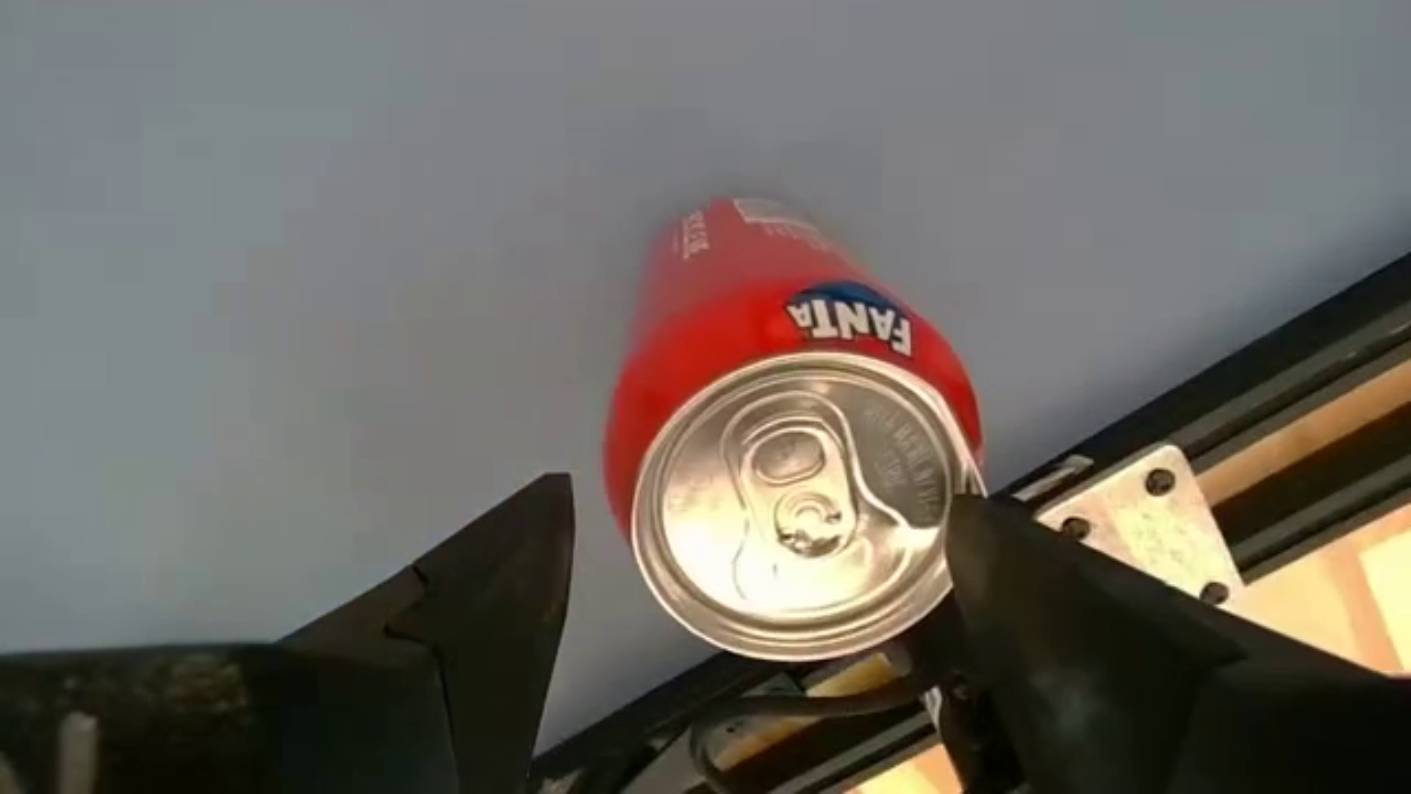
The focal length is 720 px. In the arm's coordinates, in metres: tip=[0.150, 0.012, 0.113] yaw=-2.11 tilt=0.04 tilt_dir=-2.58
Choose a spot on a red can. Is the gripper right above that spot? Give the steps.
Red can: at (783, 477)
Going straight down, the gripper lands at: (782, 517)
Gap right in the picture ≈ -0.001 m
Gap up in the picture ≈ 0.007 m
Picture right, in the arm's axes = (cos(yaw), sin(yaw)) = (cos(-2.11), sin(-2.11)) = (-0.513, -0.858)
Picture up, in the arm's axes = (-sin(yaw), cos(yaw)) = (0.858, -0.513)
Move = gap right · picture right + gap up · picture up = -0.001 · (-0.513, -0.858) + 0.007 · (0.858, -0.513) = (0.007, -0.003) m
New position = tip + move = (0.150, 0.012) + (0.007, -0.003) = (0.157, 0.009) m
Distance to move = √(0.007² + (-0.003)²) = 0.008 m
Lined up (within 0.02 m)? 0.008 < 0.02, so yes
